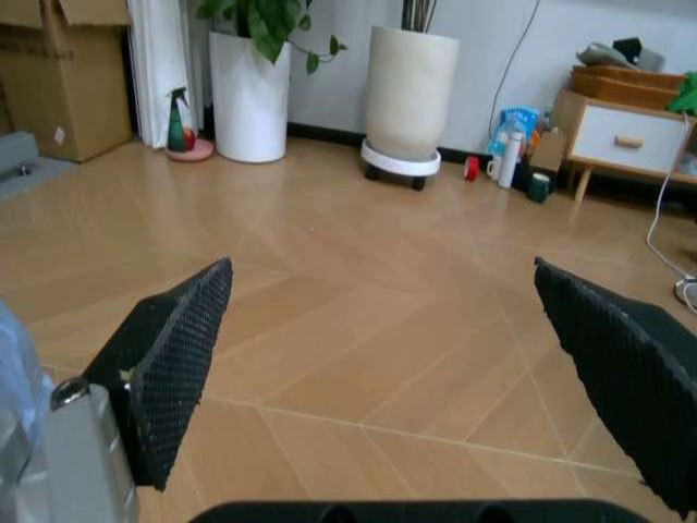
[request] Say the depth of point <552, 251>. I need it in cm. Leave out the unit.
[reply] 137.8
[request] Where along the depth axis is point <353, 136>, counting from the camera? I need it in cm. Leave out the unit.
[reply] 214.1
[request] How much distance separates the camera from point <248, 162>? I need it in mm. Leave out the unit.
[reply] 1708
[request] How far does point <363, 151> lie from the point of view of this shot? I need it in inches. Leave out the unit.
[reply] 68.2
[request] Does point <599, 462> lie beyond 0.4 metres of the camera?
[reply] Yes
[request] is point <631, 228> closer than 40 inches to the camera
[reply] No
